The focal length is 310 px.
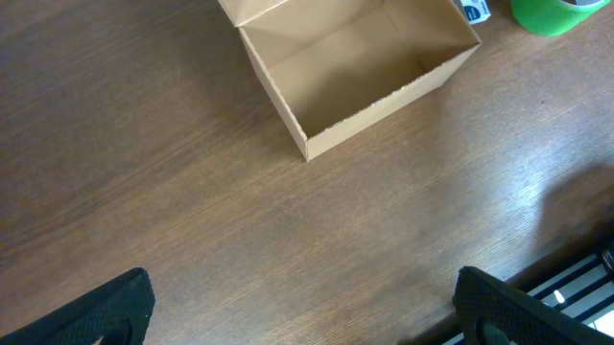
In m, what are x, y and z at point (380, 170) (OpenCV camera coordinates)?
(0.088, -0.004, 0.379)

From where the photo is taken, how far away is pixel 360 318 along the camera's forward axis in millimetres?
359

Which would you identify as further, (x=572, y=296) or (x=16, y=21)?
(x=16, y=21)

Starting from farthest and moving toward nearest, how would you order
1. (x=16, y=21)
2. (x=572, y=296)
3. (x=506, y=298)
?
(x=16, y=21) > (x=572, y=296) > (x=506, y=298)

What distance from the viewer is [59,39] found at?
40.8 cm

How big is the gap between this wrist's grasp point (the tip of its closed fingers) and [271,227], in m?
0.283

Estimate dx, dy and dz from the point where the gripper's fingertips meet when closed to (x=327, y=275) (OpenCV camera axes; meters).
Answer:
(0.024, 0.087, 0.270)

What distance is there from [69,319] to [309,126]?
33.9cm

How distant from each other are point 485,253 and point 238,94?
35.7 cm

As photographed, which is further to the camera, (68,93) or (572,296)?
(68,93)

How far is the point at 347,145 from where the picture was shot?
0.383 metres

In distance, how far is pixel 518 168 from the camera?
0.376 meters

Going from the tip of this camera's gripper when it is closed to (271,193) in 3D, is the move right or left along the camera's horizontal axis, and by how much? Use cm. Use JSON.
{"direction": "left", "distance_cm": 4.3}

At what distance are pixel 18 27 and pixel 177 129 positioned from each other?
0.864ft

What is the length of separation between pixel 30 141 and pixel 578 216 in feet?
2.239

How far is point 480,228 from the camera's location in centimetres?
36.9

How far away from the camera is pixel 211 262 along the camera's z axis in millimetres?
370

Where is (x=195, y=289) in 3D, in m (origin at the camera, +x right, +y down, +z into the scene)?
(-0.133, 0.138, 0.366)

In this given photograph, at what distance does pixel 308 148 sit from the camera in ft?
1.015

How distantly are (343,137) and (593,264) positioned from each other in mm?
317

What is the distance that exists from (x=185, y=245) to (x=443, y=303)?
31.1 centimetres

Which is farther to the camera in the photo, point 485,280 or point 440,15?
point 440,15

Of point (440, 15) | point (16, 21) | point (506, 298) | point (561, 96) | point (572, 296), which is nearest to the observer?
point (506, 298)

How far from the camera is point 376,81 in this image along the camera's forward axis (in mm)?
392

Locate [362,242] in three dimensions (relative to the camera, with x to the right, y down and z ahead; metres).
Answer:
(0.064, 0.083, 0.369)

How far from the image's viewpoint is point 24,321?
36.5 centimetres

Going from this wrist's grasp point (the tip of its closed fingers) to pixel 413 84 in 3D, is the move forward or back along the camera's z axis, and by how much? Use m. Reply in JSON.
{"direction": "forward", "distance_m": 0.206}
